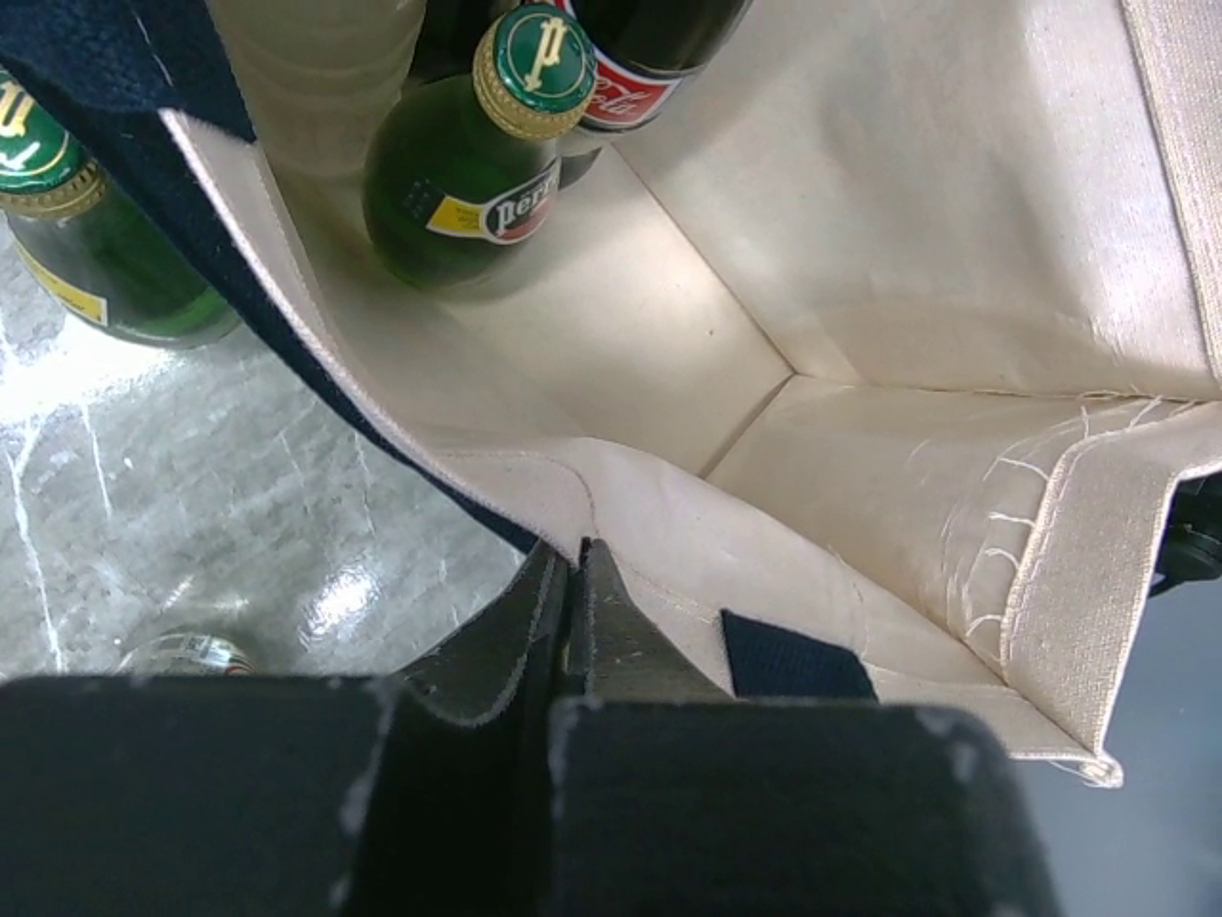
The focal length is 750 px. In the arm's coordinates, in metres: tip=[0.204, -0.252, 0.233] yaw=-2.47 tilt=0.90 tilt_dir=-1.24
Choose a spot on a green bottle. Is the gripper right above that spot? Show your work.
Green bottle: at (86, 249)
Where the gripper would land: (418, 475)
Error right in the picture: about -0.099 m
Error up in the picture: about 0.067 m
Picture right, in the arm's axes = (cos(yaw), sin(yaw)) = (cos(-2.47), sin(-2.47)) = (-0.783, -0.622)
Picture up, in the arm's axes = (-sin(yaw), cos(yaw)) = (0.622, -0.783)
Move = error right * picture right + error up * picture up = -0.099 * (-0.783, -0.622) + 0.067 * (0.622, -0.783) = (0.119, 0.009) m
Target = tip + move = (0.204, -0.252) + (0.119, 0.009) = (0.323, -0.243) m
Length of the move = sqrt(0.119^2 + 0.009^2) = 0.119 m
Lined up (within 0.02 m)? 0.119 >= 0.02, so no
